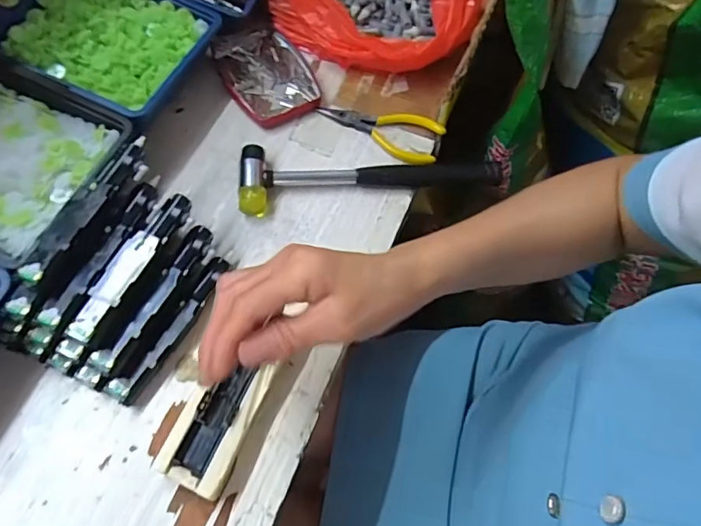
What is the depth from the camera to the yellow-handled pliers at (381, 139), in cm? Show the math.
Edge pixels: (319, 107), (439, 137)
True size across the view ≈ 11.9 cm
Size in pixels = √((439 − 319)² + (137 − 107)²) = 124 px
Focal length ≈ 500 px
Depth = focal length × true size ÷ size in pixels = 500 × 11.9 ÷ 124 = 48.0 cm
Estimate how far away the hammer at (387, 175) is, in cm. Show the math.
Edge pixels: (238, 180), (502, 180)
True size across the view ≈ 23.6 cm
Size in pixels = 502 − 238 = 264 px
Depth = focal length × true size ÷ size in pixels = 500 × 23.6 ÷ 264 = 44.7 cm
